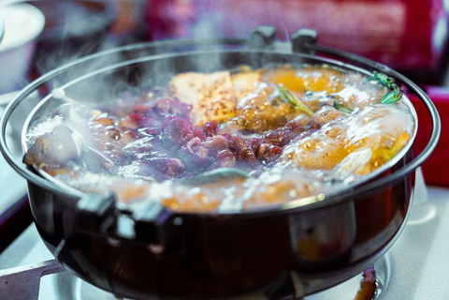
**Estimate the camera's range to the tofu piece at [213, 94]. (in m)**
roughly 0.528 m

